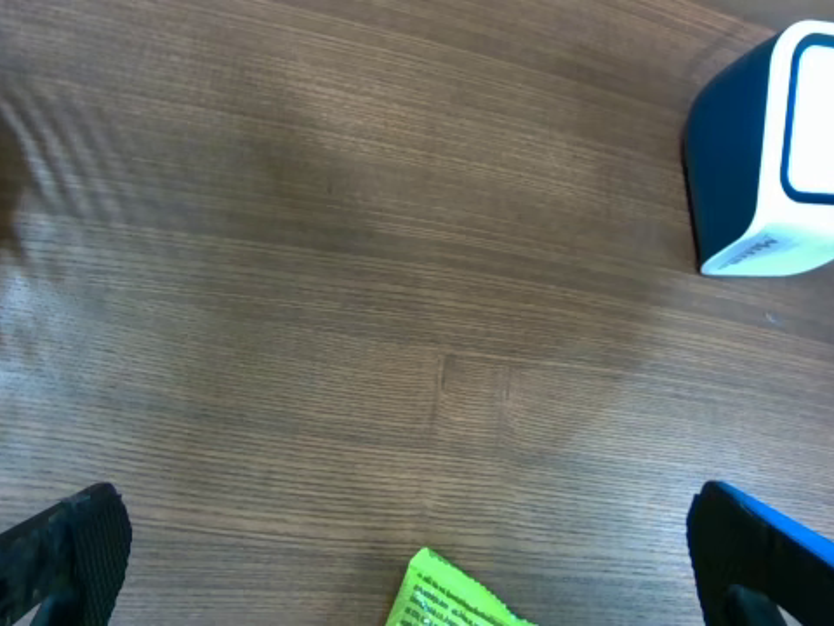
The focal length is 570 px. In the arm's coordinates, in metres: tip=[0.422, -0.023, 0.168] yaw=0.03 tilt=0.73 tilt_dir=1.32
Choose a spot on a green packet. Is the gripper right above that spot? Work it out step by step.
Green packet: at (442, 599)
Going straight down, the gripper lands at: (316, 474)
Gap right in the picture ~ 0.060 m
Gap up in the picture ~ -0.056 m
Picture right, in the arm's axes = (cos(yaw), sin(yaw)) = (cos(0.03), sin(0.03)) = (1.000, 0.030)
Picture up, in the arm's axes = (-sin(yaw), cos(yaw)) = (-0.030, 1.000)
Move = gap right * picture right + gap up * picture up = 0.060 * (1.000, 0.030) + (-0.056) * (-0.030, 1.000) = (0.062, -0.054) m
Target = tip + move = (0.422, -0.023) + (0.062, -0.054) = (0.484, -0.077) m
Length of the move = sqrt(0.062**2 + (-0.054)**2) = 0.082 m
Lined up (within 0.02 m)? 0.082 >= 0.02, so no
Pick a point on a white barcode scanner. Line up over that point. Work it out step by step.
White barcode scanner: at (789, 131)
Going straight down, the gripper lands at: (316, 474)
Gap right in the picture ~ 0.229 m
Gap up in the picture ~ 0.172 m
Picture right, in the arm's axes = (cos(yaw), sin(yaw)) = (cos(0.03), sin(0.03)) = (1.000, 0.030)
Picture up, in the arm's axes = (-sin(yaw), cos(yaw)) = (-0.030, 1.000)
Move = gap right * picture right + gap up * picture up = 0.229 * (1.000, 0.030) + 0.172 * (-0.030, 1.000) = (0.224, 0.179) m
Target = tip + move = (0.422, -0.023) + (0.224, 0.179) = (0.646, 0.156) m
Length of the move = sqrt(0.224**2 + 0.179**2) = 0.287 m
Already lined up (within 0.02 m)? 0.287 >= 0.02, so no
